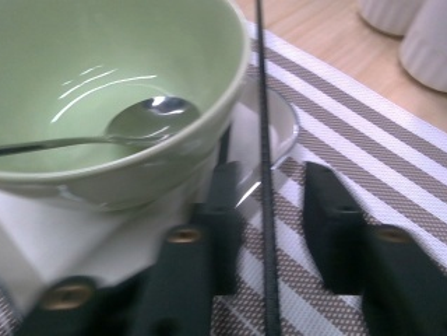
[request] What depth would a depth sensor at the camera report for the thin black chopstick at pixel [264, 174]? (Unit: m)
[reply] 0.156
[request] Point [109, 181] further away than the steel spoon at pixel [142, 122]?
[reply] no
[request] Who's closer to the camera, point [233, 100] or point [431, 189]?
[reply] point [233, 100]
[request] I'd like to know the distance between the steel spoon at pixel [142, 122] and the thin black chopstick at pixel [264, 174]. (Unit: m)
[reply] 0.067
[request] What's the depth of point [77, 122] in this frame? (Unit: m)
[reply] 0.163
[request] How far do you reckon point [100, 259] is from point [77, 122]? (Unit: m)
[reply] 0.072
